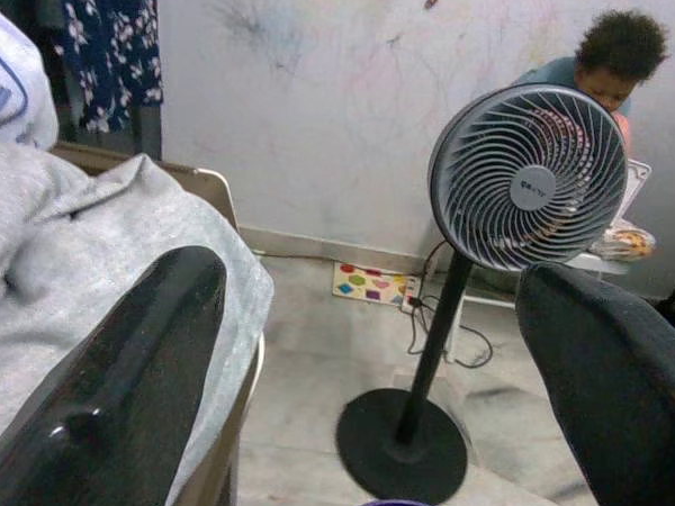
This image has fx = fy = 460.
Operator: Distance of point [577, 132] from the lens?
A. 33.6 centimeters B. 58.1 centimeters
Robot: B
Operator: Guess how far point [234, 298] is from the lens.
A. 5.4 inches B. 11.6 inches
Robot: B
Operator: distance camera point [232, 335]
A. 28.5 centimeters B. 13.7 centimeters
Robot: A
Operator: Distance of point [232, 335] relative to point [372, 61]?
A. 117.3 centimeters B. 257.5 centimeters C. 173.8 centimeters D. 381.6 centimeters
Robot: A
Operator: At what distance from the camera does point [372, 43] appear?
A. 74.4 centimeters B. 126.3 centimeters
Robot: B
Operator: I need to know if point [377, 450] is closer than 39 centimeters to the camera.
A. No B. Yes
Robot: A
